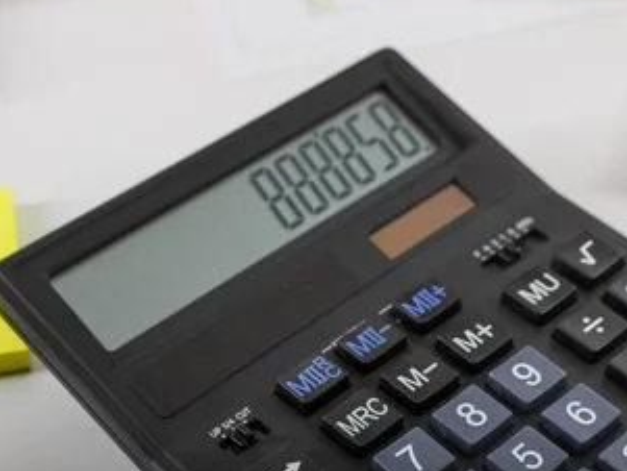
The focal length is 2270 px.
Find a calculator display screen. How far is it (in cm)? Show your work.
Pixel: (240, 221)
Edges: (78, 313), (411, 121)
Size in pixels = sqrt((411 - 78)**2 + (313 - 121)**2) = 384 px
Real size ~ 11.1 cm
Depth = focal length * real size / size in pixels = 2270 * 11.1 / 384 = 65.6 cm
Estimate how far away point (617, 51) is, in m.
0.760
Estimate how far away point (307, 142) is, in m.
0.674
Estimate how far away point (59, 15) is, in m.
0.774
